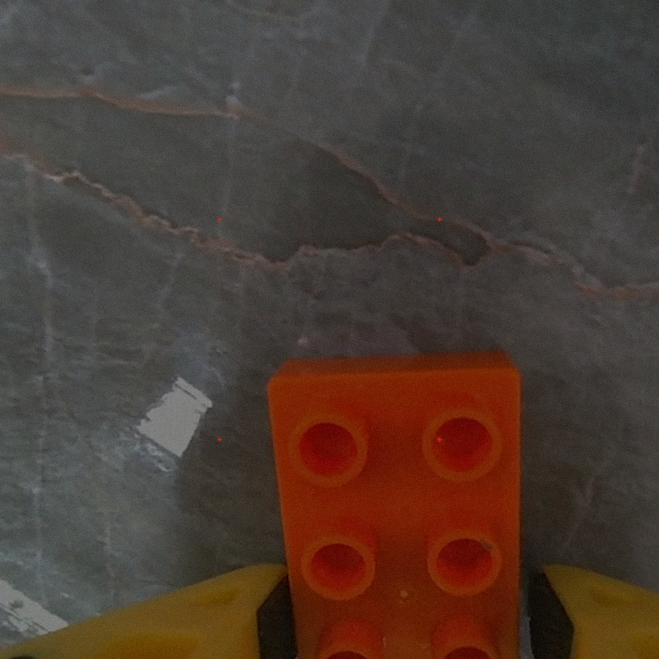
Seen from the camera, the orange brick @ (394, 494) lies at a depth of 7.8 centimeters.
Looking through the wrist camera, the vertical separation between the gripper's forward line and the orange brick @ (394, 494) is 2.3 centimeters up.
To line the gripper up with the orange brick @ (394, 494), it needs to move 0.3 centimeters to the left.
